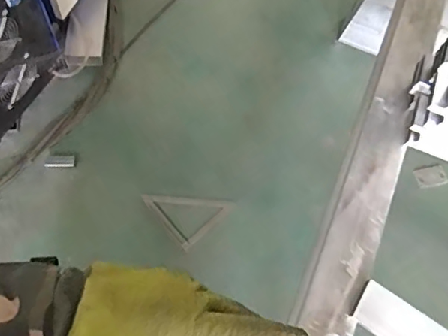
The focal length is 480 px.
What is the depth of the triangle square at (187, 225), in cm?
139.0
